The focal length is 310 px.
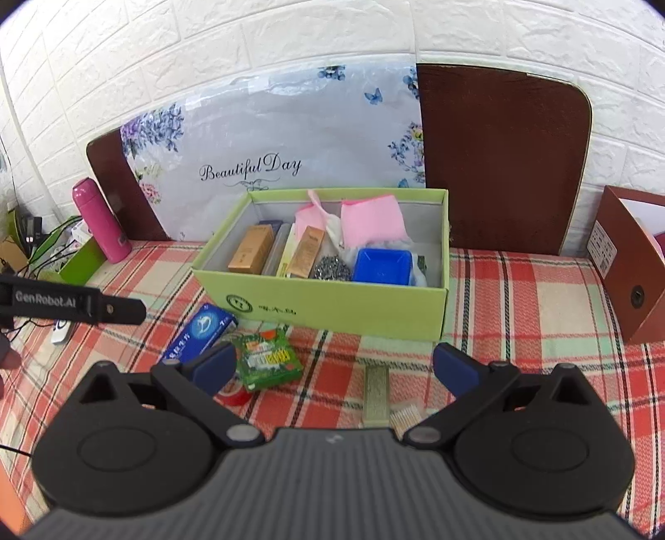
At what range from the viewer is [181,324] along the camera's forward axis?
0.39 metres

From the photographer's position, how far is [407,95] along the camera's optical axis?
0.945ft

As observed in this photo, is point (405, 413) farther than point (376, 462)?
Yes

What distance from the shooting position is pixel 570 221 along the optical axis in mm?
323

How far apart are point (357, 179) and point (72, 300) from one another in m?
0.34

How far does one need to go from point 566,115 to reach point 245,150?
1.344 feet

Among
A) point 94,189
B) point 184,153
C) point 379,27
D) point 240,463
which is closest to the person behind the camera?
point 240,463

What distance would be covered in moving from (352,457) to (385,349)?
0.28m

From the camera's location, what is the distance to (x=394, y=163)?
34.9 centimetres

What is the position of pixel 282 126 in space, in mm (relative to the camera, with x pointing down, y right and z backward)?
(-180, -64, -350)

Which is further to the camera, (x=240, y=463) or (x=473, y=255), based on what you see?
(x=473, y=255)

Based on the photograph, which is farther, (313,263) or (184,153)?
(184,153)

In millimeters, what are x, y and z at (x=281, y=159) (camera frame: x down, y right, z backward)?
(-146, -69, -384)

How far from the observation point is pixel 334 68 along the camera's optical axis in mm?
291

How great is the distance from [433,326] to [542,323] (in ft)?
0.46

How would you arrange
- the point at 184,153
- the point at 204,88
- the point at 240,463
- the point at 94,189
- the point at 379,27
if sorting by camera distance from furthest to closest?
the point at 94,189 > the point at 184,153 > the point at 204,88 > the point at 379,27 > the point at 240,463

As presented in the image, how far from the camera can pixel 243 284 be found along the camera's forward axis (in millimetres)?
318

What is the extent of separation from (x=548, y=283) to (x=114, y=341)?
2.045 feet

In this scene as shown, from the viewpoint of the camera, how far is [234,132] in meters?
0.37

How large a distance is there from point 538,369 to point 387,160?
0.957ft

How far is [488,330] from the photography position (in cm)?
30.3

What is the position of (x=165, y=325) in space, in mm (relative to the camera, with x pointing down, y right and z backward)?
(79, -241, -391)

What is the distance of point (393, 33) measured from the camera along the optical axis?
0.26 m
